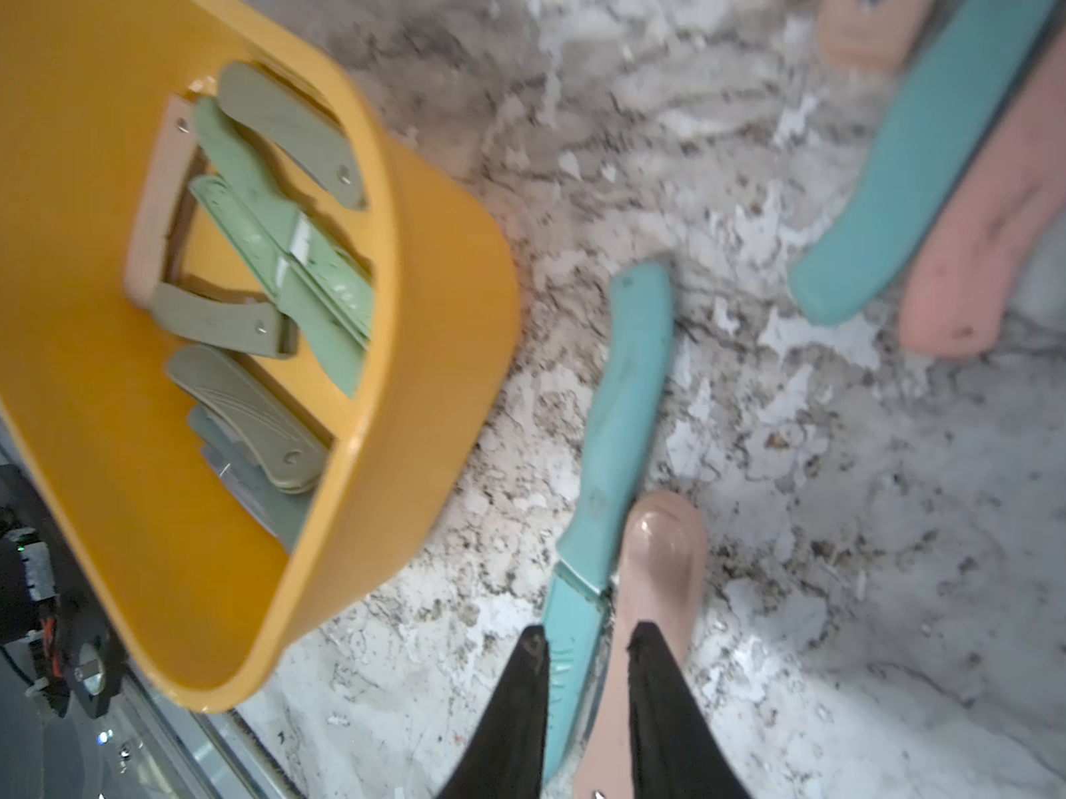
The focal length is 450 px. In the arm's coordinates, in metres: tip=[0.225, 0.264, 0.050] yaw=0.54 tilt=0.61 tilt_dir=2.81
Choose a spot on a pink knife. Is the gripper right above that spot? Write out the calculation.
Pink knife: at (661, 554)
Going straight down, the gripper lands at: (622, 598)
Error right in the picture ≈ 0.010 m
Error up in the picture ≈ 0.013 m
Picture right, in the arm's axes = (cos(yaw), sin(yaw)) = (cos(0.54), sin(0.54)) = (0.858, 0.514)
Picture up, in the arm's axes = (-sin(yaw), cos(yaw)) = (-0.514, 0.858)
Move = error right * picture right + error up * picture up = 0.010 * (0.858, 0.514) + 0.013 * (-0.514, 0.858) = (0.002, 0.016) m
Goal = tip + move = (0.225, 0.264) + (0.002, 0.016) = (0.227, 0.280) m
Length of the move = sqrt(0.002^2 + 0.016^2) = 0.016 m
Lined up (within 0.02 m)? 0.016 < 0.02, so yes
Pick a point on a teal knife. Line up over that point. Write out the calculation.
Teal knife: at (627, 386)
Going straight down, the gripper lands at: (622, 598)
Error right in the picture ≈ 0.000 m
Error up in the picture ≈ 0.053 m
Picture right, in the arm's axes = (cos(yaw), sin(yaw)) = (cos(0.54), sin(0.54)) = (0.858, 0.514)
Picture up, in the arm's axes = (-sin(yaw), cos(yaw)) = (-0.514, 0.858)
Move = error right * picture right + error up * picture up = 0.000 * (0.858, 0.514) + 0.053 * (-0.514, 0.858) = (-0.027, 0.045) m
Goal = tip + move = (0.225, 0.264) + (-0.027, 0.045) = (0.198, 0.309) m
Length of the move = sqrt((-0.027)^2 + 0.045^2) = 0.052 m
Already lined up (within 0.02 m)? 0.052 >= 0.02, so no
